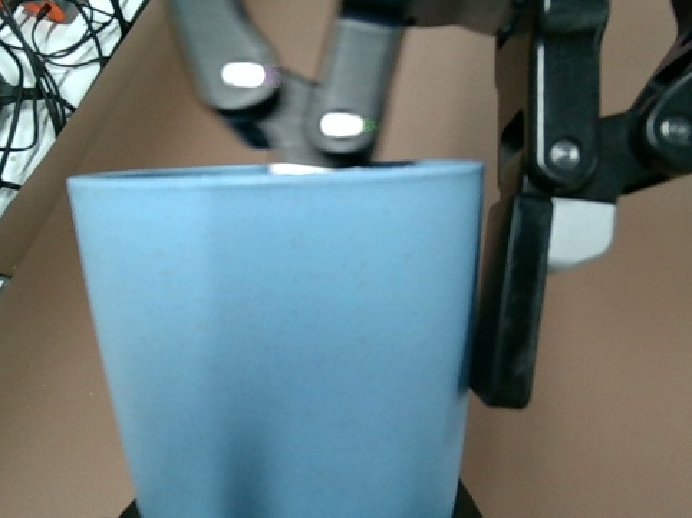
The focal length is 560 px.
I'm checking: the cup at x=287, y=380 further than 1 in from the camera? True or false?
true
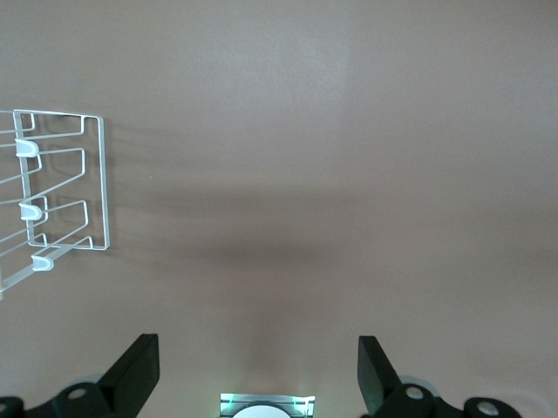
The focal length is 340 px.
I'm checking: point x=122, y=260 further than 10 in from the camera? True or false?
true
